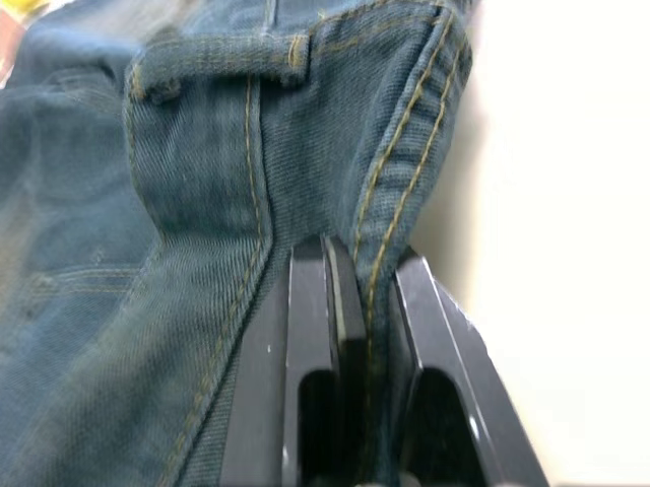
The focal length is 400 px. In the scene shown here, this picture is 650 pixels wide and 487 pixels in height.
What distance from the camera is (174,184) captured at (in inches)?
4.17

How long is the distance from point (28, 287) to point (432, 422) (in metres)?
0.150

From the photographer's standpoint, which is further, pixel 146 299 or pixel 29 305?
pixel 29 305

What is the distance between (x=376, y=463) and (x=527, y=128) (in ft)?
0.292

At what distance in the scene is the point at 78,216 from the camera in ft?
0.494

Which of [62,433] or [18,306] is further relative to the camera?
[18,306]

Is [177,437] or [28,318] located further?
[28,318]

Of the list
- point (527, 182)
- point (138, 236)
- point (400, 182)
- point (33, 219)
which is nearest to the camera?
point (400, 182)

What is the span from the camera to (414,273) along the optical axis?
68mm

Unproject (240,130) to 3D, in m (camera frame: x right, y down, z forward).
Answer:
(-0.021, -0.029, 0.101)

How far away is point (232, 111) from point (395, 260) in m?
0.061

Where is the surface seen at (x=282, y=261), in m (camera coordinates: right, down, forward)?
(-0.010, 0.005, 0.097)

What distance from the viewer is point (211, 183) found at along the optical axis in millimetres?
103

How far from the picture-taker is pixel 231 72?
101 millimetres

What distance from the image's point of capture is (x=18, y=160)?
0.190 metres

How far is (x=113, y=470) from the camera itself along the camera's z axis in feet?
0.273

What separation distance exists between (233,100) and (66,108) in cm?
11.5

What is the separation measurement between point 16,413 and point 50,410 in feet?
0.082

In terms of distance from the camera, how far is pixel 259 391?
0.182ft

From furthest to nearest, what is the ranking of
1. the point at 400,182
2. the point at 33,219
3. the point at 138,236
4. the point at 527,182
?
1. the point at 33,219
2. the point at 138,236
3. the point at 527,182
4. the point at 400,182

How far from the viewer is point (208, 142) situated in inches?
4.08

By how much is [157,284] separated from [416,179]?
2.92 inches

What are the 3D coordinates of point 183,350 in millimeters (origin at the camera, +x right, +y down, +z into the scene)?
(-32, 25, 90)
